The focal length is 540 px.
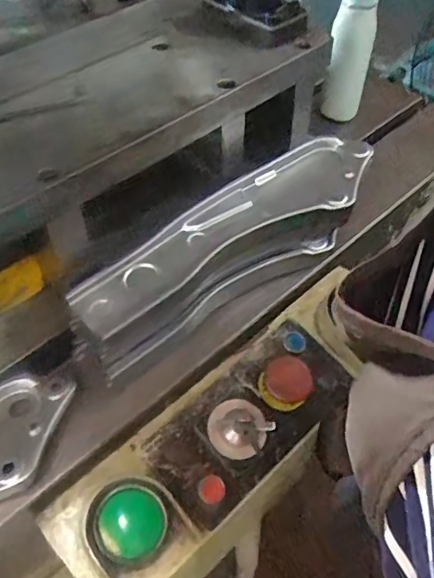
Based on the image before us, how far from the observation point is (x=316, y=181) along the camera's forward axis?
27.94 inches

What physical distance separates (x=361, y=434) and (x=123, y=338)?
14.97 inches

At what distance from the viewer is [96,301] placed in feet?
1.938

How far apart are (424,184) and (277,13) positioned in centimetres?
37.2

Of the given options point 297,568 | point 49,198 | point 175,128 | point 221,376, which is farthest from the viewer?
point 221,376

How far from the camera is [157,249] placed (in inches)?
24.77

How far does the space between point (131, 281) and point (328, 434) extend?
28.7 cm

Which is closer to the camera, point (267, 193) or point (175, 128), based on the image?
point (175, 128)

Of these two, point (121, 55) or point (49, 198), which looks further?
point (121, 55)

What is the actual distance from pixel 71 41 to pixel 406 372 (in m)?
0.564

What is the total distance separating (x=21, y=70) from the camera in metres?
0.614

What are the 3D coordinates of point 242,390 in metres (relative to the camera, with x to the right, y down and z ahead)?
(0.031, 0.122, 0.656)

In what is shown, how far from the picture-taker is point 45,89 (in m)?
0.626

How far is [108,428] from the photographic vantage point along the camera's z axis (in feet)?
2.011

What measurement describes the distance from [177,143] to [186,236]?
0.107 meters

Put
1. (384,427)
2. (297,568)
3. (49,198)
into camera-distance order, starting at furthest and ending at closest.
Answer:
(49,198)
(297,568)
(384,427)

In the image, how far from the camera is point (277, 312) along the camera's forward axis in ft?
2.382

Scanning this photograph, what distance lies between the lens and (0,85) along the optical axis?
0.604 metres

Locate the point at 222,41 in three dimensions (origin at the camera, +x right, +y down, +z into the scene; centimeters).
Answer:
(0.7, -31.4, 69.1)

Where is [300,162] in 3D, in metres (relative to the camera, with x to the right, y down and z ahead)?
(0.112, -0.168, 0.721)

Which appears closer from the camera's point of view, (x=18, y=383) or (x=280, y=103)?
(x=18, y=383)

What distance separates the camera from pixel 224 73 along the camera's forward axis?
637 millimetres

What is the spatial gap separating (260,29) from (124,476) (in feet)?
1.832
